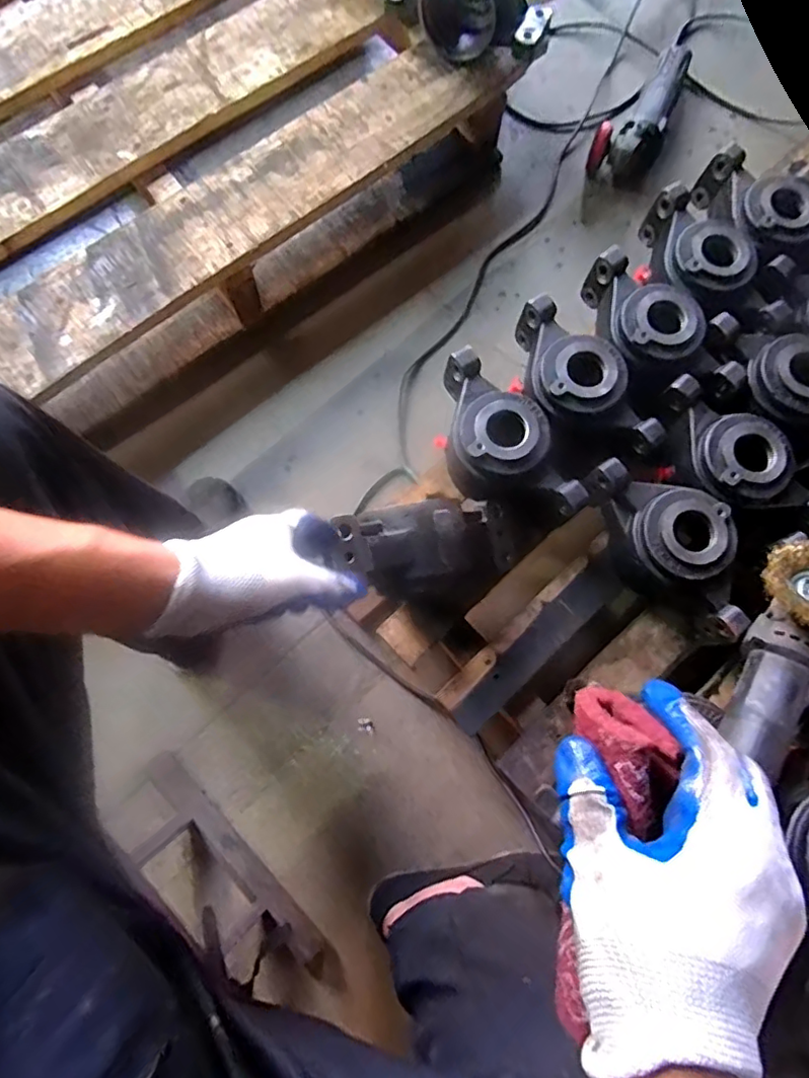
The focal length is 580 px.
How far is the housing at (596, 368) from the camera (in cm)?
68.6
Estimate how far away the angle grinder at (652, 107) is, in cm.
95.1
